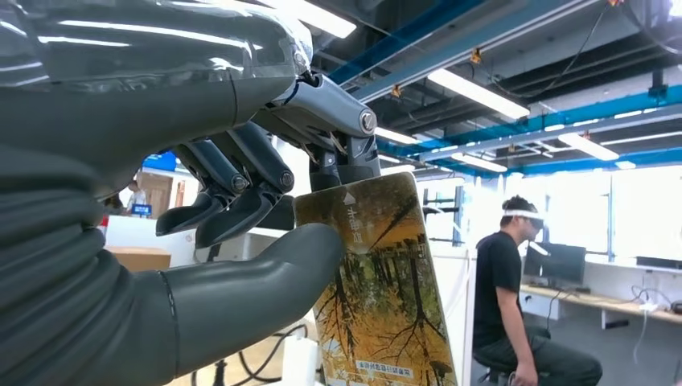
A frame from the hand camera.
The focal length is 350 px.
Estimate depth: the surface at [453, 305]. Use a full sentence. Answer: The surface at [453, 305] has a depth from the camera of 54.3 centimeters.
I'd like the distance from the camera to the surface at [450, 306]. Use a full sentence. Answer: The surface at [450, 306] sits 54.3 centimeters from the camera.
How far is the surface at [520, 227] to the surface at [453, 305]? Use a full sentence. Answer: Measured in 3D, the distance from the surface at [520, 227] to the surface at [453, 305] is 153.4 centimeters.
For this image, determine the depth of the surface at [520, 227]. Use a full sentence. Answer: The surface at [520, 227] lies at roughly 185.8 centimeters from the camera.
